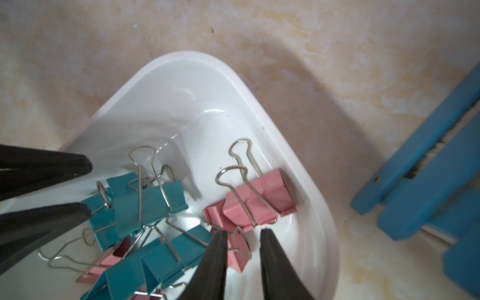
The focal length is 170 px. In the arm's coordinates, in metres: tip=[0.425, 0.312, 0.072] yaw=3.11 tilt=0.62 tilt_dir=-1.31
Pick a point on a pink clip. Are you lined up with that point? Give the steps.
Pink clip: pixel (215, 218)
Going straight down, the gripper lands at: (252, 223)
Gap right in the picture ≈ -0.029 m
Gap up in the picture ≈ 0.003 m
Picture right, in the arm's axes = (cos(yaw), sin(yaw)) = (cos(3.11), sin(3.11)) = (-1.000, 0.032)
Picture up, in the arm's axes = (-sin(yaw), cos(yaw)) = (-0.032, -1.000)
Move = gap right × picture right + gap up × picture up = -0.029 × (-1.000, 0.032) + 0.003 × (-0.032, -1.000) = (0.029, -0.004) m
Target = tip + move = (0.425, 0.312) + (0.029, -0.004) = (0.454, 0.308) m
Distance to move = √(0.029² + (-0.004)²) = 0.029 m
Lined up (within 0.02 m)? 0.029 ≥ 0.02, so no
